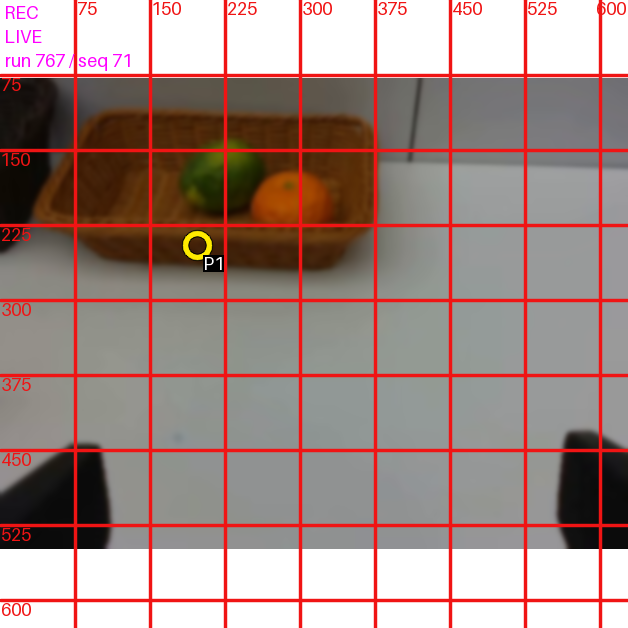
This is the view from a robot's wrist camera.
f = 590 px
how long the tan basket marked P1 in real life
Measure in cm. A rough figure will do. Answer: 30 cm.
